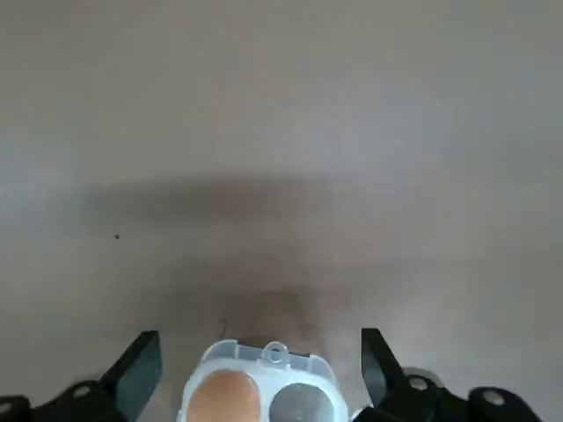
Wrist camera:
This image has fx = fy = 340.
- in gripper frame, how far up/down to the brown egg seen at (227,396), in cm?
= down: 5.4
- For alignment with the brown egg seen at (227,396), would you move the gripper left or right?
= left
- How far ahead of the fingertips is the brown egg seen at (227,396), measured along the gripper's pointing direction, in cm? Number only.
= 3.1
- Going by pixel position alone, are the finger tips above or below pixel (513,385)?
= above
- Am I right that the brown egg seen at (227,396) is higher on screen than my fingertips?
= no
